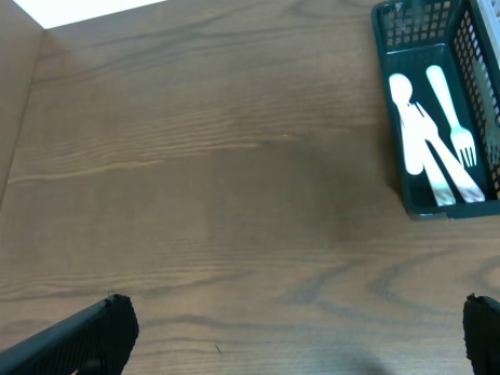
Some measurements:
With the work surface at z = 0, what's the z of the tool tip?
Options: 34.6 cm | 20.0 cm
34.6 cm

